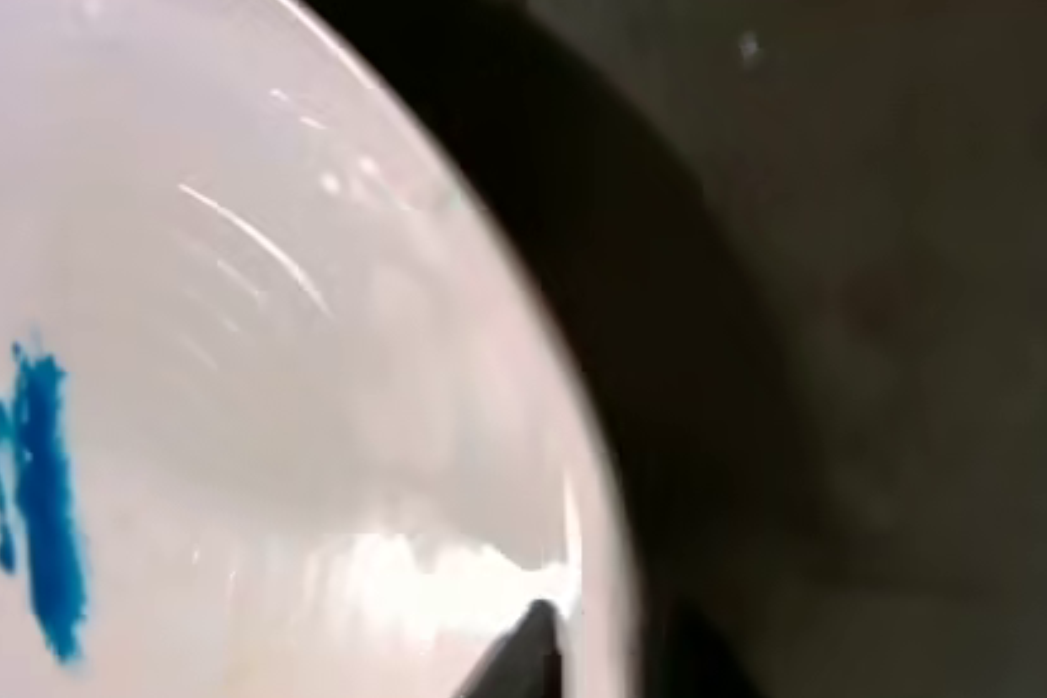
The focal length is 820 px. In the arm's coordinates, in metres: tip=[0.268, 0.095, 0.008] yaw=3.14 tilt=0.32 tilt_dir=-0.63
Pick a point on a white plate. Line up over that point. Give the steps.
White plate: at (135, 190)
Going straight down, the gripper lands at: (621, 621)
Gap right in the picture ≈ -0.070 m
Gap up in the picture ≈ 0.049 m
Picture right, in the arm's axes = (cos(yaw), sin(yaw)) = (cos(3.14), sin(3.14)) = (-1.000, 0.002)
Picture up, in the arm's axes = (-sin(yaw), cos(yaw)) = (-0.002, -1.000)
Move = gap right · picture right + gap up · picture up = -0.070 · (-1.000, 0.002) + 0.049 · (-0.002, -1.000) = (0.070, -0.049) m
Target = tip + move = (0.268, 0.095) + (0.070, -0.049) = (0.338, 0.046) m
Distance to move = √(0.070² + (-0.049)²) = 0.085 m
Lined up to begin with (within 0.02 m)? 0.085 ≥ 0.02, so no
